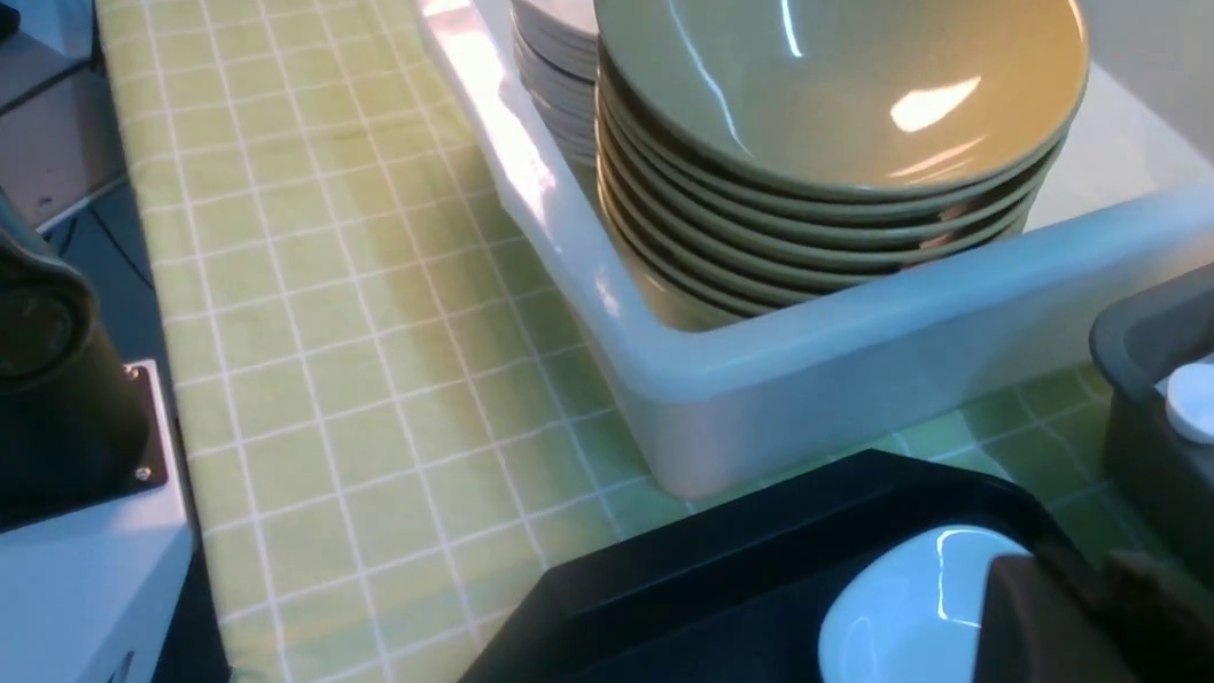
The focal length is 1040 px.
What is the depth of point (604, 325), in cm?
41.2
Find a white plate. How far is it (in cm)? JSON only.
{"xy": [902, 622], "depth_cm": 48.3}
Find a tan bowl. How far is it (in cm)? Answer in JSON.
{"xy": [861, 60], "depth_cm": 53.3}
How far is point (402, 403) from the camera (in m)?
0.554
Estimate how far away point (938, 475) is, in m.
0.514
